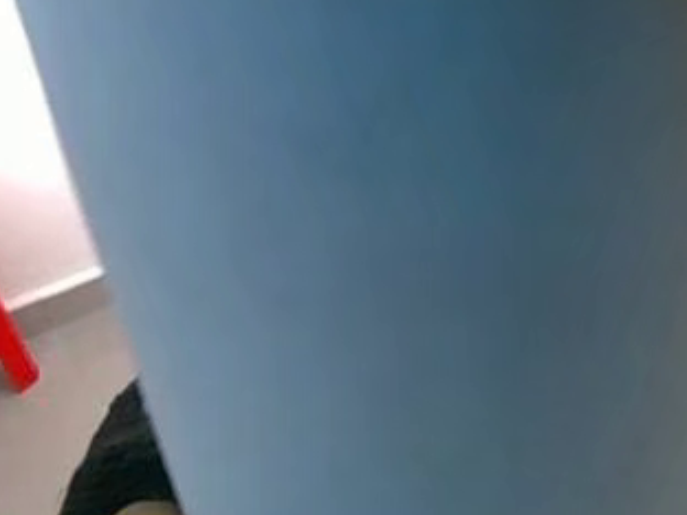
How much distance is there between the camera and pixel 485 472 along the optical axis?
0.173 ft

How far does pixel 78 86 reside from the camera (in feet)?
0.169

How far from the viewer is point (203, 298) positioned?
5.4 cm

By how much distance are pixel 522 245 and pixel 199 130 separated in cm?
1.8

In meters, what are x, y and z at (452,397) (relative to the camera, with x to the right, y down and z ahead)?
(0.006, 0.008, 0.050)

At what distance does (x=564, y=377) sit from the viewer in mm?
49

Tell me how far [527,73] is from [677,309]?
16 millimetres

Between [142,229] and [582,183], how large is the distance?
2.6cm

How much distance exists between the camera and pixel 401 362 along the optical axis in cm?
5.0

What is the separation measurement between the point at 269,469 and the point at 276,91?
0.026 meters

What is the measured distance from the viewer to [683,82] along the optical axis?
0.132 ft

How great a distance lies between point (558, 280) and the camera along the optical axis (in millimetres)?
46

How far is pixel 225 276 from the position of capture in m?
0.051

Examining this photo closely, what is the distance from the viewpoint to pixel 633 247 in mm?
45

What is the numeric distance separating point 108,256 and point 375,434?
0.022 meters

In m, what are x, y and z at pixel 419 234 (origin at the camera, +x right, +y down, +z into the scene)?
(0.004, -0.001, 0.046)

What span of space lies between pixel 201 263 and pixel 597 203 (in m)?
0.023

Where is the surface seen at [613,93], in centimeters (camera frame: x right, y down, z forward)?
(1.3, -0.8, 4.0)
